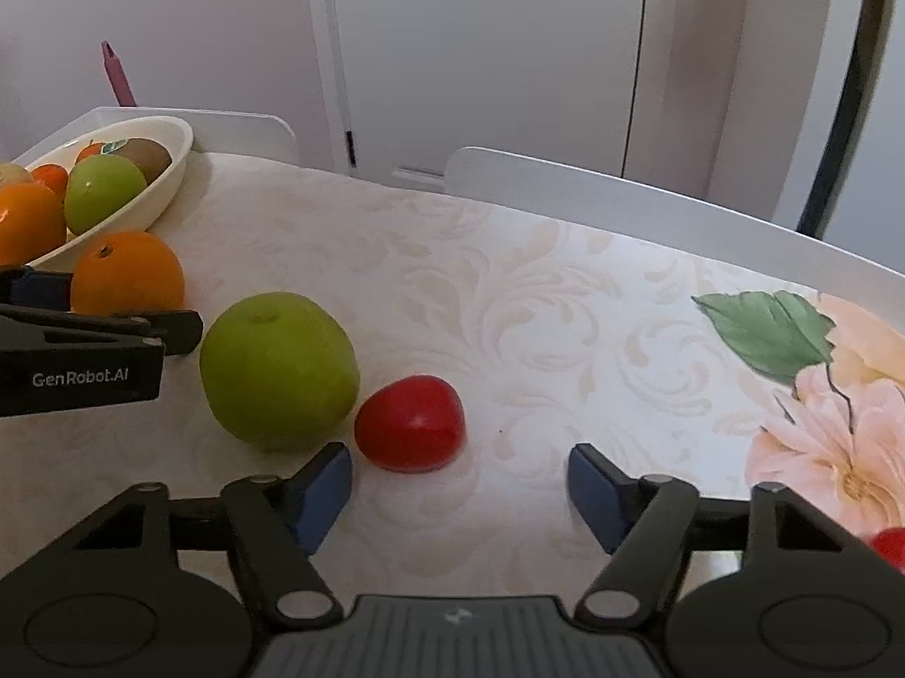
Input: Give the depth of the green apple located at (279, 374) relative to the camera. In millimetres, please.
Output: Approximately 146 millimetres.
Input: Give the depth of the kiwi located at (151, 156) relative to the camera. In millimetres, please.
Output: Approximately 289 millimetres.
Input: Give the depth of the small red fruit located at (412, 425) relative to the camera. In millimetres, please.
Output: Approximately 156 millimetres.
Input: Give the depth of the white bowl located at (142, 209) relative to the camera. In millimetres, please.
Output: Approximately 254 millimetres.
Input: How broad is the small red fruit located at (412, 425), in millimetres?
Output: Somewhere near 35 millimetres.
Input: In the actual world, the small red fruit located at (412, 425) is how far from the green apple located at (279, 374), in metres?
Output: 0.042 metres or so.
